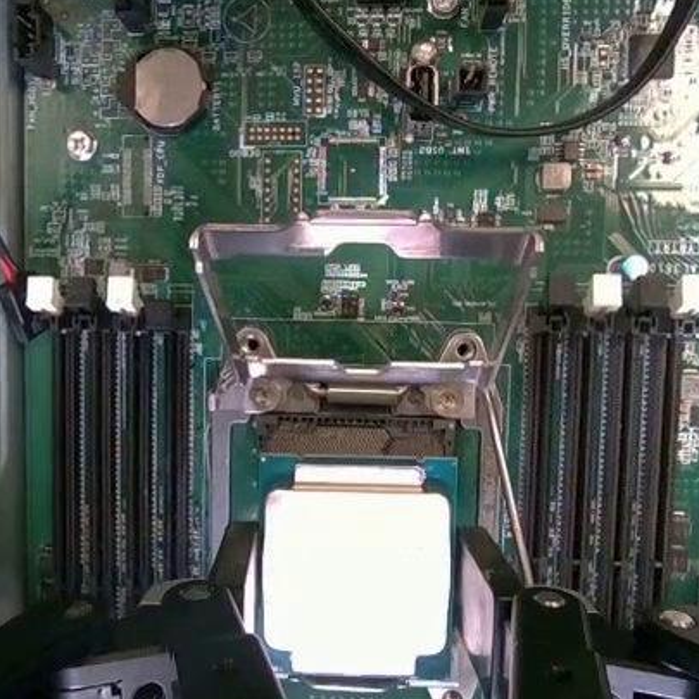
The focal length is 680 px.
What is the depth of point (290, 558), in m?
0.143
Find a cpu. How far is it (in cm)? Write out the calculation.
Pixel: (358, 584)
Edge pixels: (355, 674), (358, 491)
Apparent span = √((358 - 355)² + (674 - 491)²) = 183 px
Actual span ≈ 3.8 cm
Depth = focal length × actual span / apparent span = 680 × 3.8 / 183 = 14.1 cm
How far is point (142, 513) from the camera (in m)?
0.185
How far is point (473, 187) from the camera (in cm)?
17.5
